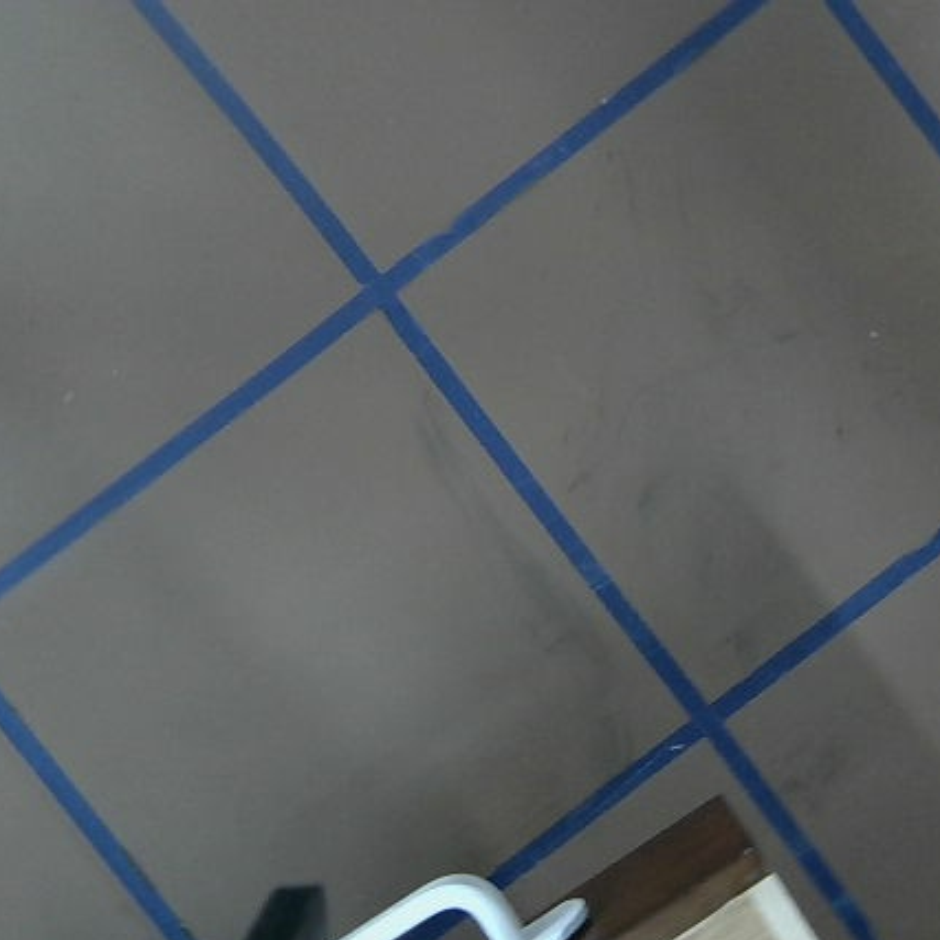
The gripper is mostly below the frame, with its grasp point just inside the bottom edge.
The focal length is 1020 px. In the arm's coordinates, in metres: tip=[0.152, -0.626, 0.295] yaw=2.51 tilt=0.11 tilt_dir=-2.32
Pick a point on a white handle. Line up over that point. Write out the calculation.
White handle: at (465, 892)
Going straight down, the gripper lands at: (576, 671)
Offset right in the picture: about -0.039 m
Offset up in the picture: about -0.050 m
Picture right, in the arm's axes = (cos(yaw), sin(yaw)) = (cos(2.51), sin(2.51)) = (-0.807, 0.590)
Picture up, in the arm's axes = (-sin(yaw), cos(yaw)) = (-0.590, -0.807)
Move = offset right * picture right + offset up * picture up = -0.039 * (-0.807, 0.590) + (-0.050) * (-0.590, -0.807) = (0.061, 0.017) m
Goal = tip + move = (0.152, -0.626) + (0.061, 0.017) = (0.213, -0.609) m
Length of the move = sqrt(0.061^2 + 0.017^2) = 0.063 m
Lined up before moving (within 0.02 m)? 0.063 >= 0.02, so no
